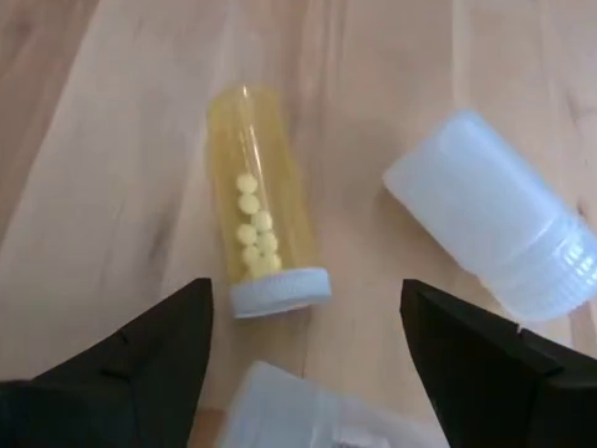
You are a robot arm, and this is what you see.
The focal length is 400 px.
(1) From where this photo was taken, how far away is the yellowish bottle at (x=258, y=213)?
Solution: 0.110 metres
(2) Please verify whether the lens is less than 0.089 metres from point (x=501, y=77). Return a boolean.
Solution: false
